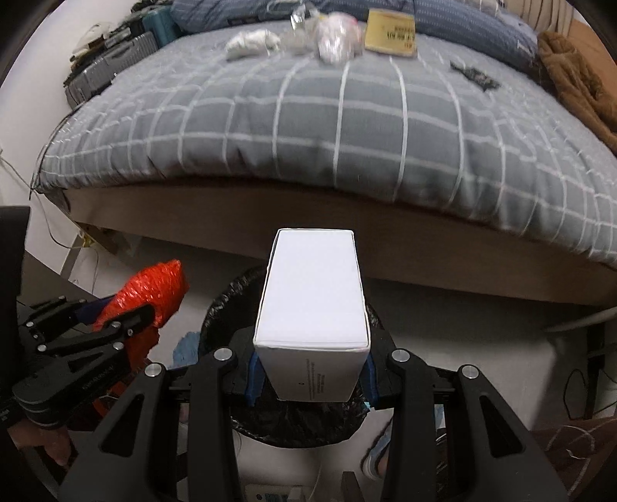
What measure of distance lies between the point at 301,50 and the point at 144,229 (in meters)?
0.44

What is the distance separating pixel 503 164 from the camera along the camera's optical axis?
14.1 centimetres

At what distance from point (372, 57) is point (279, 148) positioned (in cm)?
18.6

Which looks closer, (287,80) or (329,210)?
(287,80)

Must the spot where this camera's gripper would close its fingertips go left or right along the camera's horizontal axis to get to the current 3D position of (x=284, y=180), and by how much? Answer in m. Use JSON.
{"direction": "left", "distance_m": 0.027}

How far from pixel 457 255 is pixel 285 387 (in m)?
0.26

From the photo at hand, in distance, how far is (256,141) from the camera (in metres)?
0.17

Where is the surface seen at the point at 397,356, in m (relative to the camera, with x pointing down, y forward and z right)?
(0.037, 0.074, 0.029)

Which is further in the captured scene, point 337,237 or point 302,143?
point 302,143

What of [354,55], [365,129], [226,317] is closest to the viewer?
[365,129]

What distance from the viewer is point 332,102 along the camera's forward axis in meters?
0.16

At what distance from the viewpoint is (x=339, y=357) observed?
0.249 feet

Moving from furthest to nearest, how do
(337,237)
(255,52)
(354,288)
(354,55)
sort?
(255,52)
(354,55)
(337,237)
(354,288)

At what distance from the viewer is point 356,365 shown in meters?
0.08

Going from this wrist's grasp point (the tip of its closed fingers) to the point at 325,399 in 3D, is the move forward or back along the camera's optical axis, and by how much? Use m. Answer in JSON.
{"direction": "back", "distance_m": 0.023}

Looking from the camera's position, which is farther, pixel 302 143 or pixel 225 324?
pixel 225 324

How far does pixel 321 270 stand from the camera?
101 mm

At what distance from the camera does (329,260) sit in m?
0.10

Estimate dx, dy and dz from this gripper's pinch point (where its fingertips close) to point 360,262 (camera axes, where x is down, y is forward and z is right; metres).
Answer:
(-0.022, 0.204, 0.064)

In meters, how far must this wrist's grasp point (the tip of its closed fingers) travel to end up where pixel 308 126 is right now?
0.14

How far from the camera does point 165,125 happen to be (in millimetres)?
179

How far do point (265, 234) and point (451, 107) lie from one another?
26.7 centimetres

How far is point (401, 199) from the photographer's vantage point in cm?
18.2

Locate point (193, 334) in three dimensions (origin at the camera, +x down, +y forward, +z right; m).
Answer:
(0.216, 0.542, -0.317)

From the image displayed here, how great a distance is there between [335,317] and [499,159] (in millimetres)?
186

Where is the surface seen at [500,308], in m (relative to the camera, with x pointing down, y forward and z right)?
(0.171, 0.544, 0.567)

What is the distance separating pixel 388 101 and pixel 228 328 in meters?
0.39
